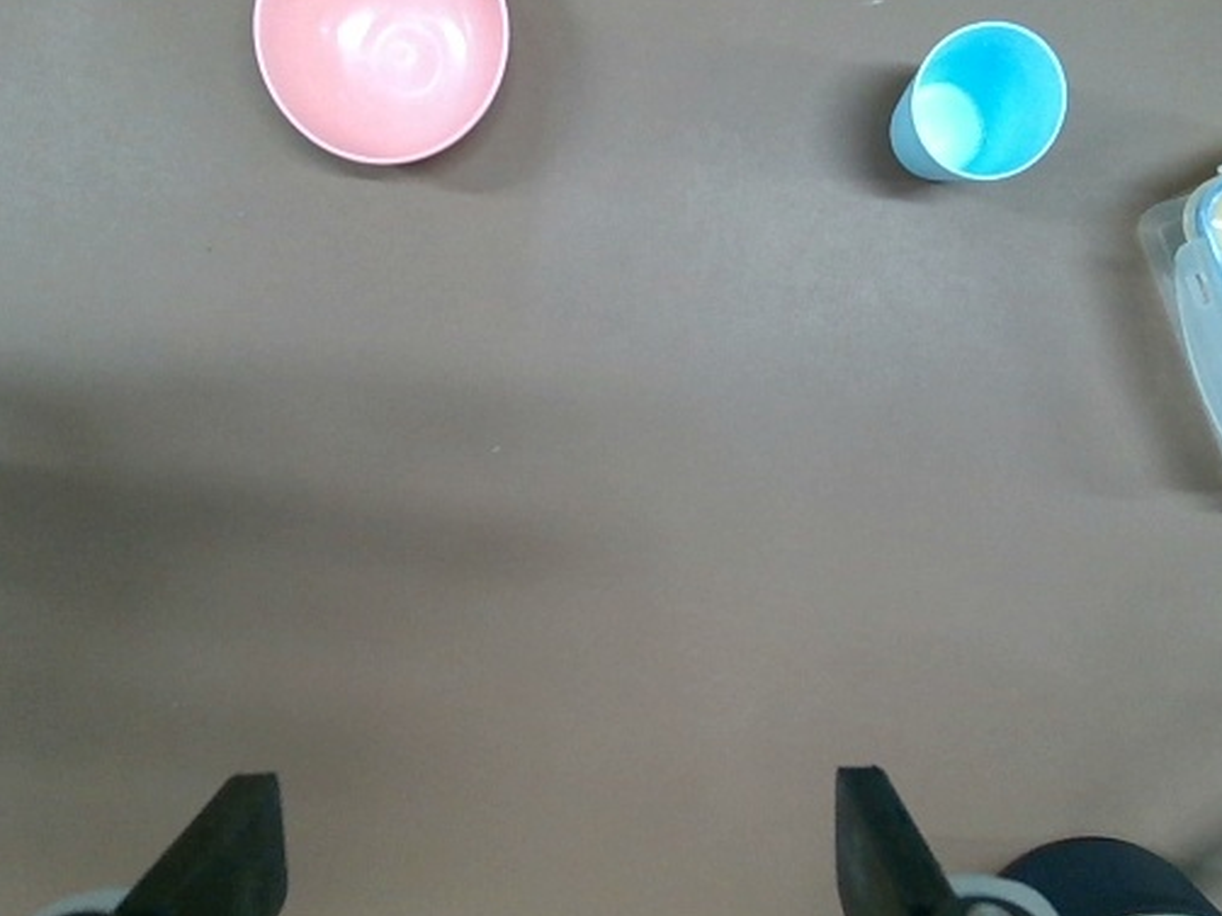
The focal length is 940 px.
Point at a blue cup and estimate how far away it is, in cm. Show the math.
Location: (985, 105)
Endpoints: (979, 23), (979, 178)
Size in the image = 178 - 23 = 155 px
Physical size ≈ 8.4 cm
Distance = focal length · physical size / size in the image = 940 · 8.4 / 155 = 50.9 cm
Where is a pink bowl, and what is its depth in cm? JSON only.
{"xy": [380, 15], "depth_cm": 53.1}
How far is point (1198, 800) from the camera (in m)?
0.608
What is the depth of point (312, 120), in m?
0.516
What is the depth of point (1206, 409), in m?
0.569
